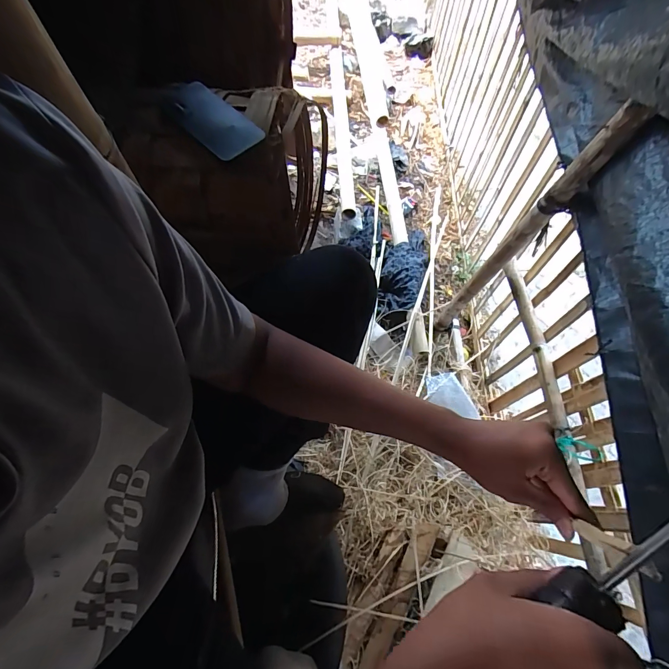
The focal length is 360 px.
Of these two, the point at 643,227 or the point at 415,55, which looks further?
the point at 415,55

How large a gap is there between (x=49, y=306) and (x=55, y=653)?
230mm

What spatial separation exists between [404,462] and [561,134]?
3.145 ft

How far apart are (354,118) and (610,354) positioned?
5.264 feet

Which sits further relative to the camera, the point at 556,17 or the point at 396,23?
the point at 396,23

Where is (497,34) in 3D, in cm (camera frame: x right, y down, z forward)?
(59.8, -110.1, 131.8)

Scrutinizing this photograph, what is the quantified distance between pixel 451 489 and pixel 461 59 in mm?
1911

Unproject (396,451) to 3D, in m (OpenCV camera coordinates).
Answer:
(0.190, 0.360, 1.104)

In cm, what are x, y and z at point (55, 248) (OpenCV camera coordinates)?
(-16.5, -5.1, 21.2)

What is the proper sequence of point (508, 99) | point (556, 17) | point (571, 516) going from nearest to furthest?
1. point (571, 516)
2. point (556, 17)
3. point (508, 99)

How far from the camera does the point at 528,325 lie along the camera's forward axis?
0.967m

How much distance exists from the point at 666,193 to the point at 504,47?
1058mm

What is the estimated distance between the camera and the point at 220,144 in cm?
47.4

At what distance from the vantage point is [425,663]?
0.656 feet

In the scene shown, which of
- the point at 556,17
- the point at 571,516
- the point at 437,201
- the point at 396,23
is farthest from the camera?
the point at 396,23

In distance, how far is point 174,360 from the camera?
0.992 ft

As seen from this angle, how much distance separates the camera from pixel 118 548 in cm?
31.2

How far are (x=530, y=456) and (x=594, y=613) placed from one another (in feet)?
0.455

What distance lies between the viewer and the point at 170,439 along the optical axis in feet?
1.207

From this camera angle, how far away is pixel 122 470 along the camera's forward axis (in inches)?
13.14

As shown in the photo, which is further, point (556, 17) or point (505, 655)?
point (556, 17)

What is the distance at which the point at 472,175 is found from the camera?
1.589 m

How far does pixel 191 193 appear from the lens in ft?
1.594
